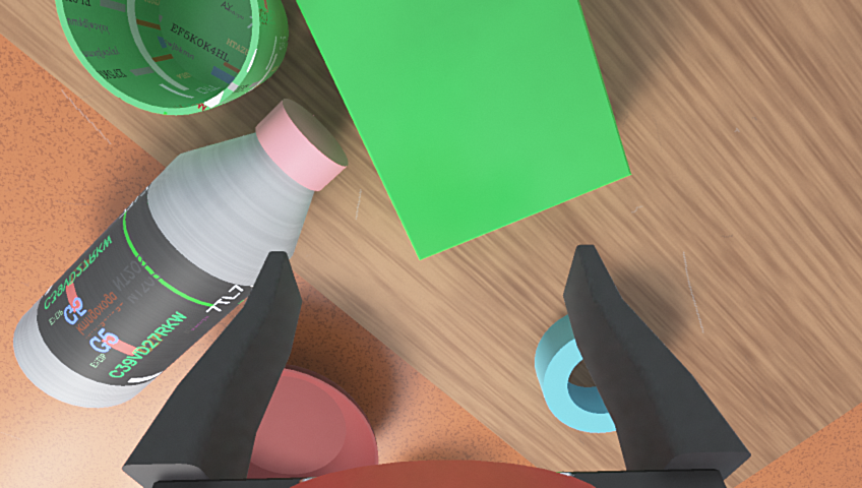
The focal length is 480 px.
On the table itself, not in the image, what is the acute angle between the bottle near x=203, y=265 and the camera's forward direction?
48 degrees.
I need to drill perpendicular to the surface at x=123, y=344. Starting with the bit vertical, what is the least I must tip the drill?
19 degrees.
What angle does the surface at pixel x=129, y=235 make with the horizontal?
38 degrees.
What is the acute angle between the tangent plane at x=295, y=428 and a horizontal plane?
0 degrees.
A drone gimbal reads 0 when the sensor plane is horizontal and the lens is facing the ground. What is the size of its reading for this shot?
19 degrees.
